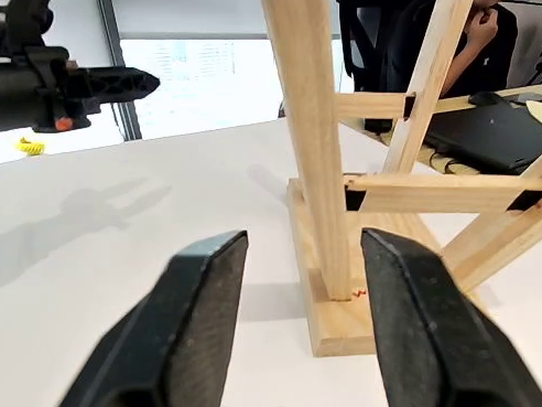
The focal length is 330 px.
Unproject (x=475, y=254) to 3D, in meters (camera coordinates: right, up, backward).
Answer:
(0.135, -0.033, -0.209)

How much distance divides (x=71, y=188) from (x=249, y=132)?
0.295 metres

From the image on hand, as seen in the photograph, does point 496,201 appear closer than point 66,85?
Yes

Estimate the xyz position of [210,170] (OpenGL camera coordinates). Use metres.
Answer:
(-0.086, 0.047, -0.498)

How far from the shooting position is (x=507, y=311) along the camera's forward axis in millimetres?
276

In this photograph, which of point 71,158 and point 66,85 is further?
point 71,158

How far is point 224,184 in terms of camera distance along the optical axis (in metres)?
0.465

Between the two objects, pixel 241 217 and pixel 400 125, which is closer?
pixel 400 125

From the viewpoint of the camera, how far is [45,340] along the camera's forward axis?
26.7 cm

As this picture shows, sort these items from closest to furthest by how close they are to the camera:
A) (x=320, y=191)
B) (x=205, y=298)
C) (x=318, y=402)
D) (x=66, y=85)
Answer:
(x=205, y=298) → (x=320, y=191) → (x=318, y=402) → (x=66, y=85)

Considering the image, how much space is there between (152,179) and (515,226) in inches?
16.67

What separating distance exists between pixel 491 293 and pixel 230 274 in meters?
0.310

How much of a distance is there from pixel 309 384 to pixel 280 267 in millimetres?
120

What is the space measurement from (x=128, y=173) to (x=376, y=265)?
468 mm

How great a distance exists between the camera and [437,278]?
6.3 centimetres

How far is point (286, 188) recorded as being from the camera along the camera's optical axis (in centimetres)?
44.9

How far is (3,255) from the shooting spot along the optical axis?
0.348 metres

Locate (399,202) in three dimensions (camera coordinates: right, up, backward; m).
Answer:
(0.068, 0.001, -0.173)

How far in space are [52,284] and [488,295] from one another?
0.398 m

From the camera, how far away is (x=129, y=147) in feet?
1.845

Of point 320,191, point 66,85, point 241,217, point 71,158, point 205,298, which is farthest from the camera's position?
point 71,158

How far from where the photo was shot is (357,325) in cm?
23.0

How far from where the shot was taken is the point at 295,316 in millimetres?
274
